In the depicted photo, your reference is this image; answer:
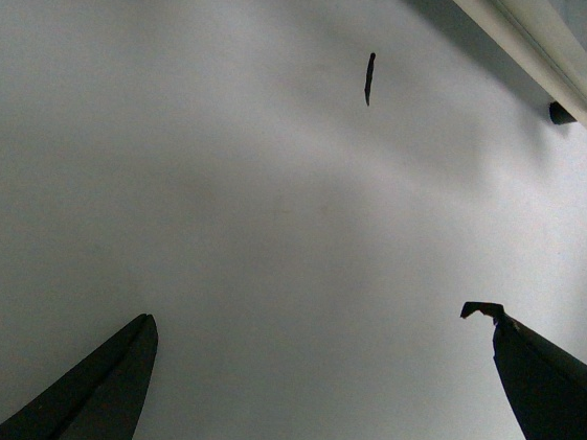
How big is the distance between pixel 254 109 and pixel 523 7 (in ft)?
0.38

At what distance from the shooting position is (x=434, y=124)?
192 millimetres

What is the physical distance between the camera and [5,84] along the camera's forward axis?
3.35 inches

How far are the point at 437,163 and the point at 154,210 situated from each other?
0.443ft

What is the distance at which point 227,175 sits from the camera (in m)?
0.12

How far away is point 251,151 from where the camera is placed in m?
0.12

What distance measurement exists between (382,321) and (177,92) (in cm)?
10.7

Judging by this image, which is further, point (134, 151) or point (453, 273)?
point (453, 273)

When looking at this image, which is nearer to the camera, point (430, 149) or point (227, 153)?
point (227, 153)

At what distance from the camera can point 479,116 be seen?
0.731ft

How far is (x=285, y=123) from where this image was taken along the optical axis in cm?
13.2

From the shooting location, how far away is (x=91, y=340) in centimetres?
9.2

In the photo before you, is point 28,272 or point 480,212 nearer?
point 28,272

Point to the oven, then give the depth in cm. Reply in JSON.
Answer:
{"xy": [534, 32], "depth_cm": 17.7}

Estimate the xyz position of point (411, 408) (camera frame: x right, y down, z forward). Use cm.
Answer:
(4.7, 7.5, 16.5)

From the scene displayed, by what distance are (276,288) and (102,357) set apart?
0.06 meters

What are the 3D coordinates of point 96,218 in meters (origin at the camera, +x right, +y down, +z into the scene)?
(-0.045, 0.000, 0.094)

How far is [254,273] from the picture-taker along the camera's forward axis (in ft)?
0.40
